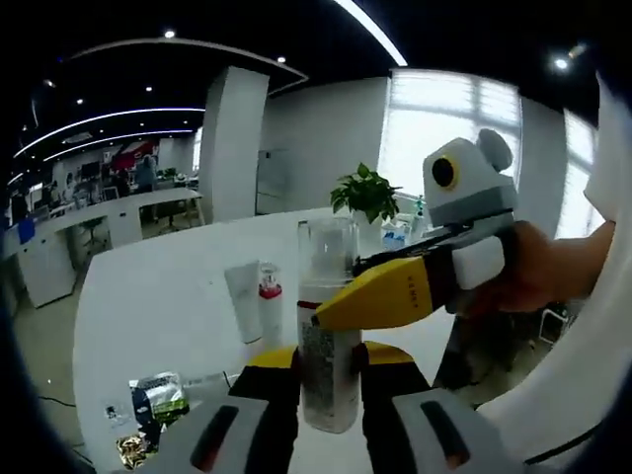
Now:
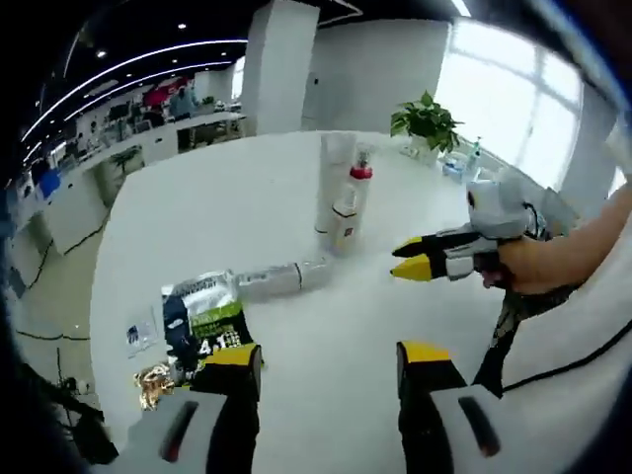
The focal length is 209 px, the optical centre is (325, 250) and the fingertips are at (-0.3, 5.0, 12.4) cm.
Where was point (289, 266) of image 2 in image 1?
[219, 375]
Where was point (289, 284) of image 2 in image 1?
[219, 388]
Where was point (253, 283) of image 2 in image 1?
[191, 387]
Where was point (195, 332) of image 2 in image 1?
[156, 417]
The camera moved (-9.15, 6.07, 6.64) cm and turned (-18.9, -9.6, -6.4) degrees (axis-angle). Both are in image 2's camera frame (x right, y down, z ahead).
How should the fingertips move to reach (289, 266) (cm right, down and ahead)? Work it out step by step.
In image 1: (219, 375)
Lens distortion: too large to triangulate
Estimated depth ≈ 26.9 cm
Right of the camera = (x − centre x) × depth ÷ focal length = (289 − 325) × 26.9 ÷ 209 = -4.6 cm
Down from the camera = (y − centre y) × depth ÷ focal length = (266 − 250) × 26.9 ÷ 209 = 2.1 cm
Offset = (right, down, depth) − fingertips = (-4.6, 2.1, 26.9) − (-0.3, 5.0, 12.4) = (-4.3, -2.9, 14.5) cm
Between the fingers? no
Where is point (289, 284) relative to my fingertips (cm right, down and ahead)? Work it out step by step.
In image 1: (219, 388)
Lens distortion: too large to triangulate
Estimated depth ≈ 26.3 cm
Right of the camera = (x − centre x) × depth ÷ focal length = (289 − 325) × 26.3 ÷ 209 = -4.5 cm
Down from the camera = (y − centre y) × depth ÷ focal length = (284 − 250) × 26.3 ÷ 209 = 4.3 cm
Offset = (right, down, depth) − fingertips = (-4.5, 4.3, 26.3) − (-0.3, 5.0, 12.4) = (-4.2, -0.7, 13.9) cm
Between the fingers? no
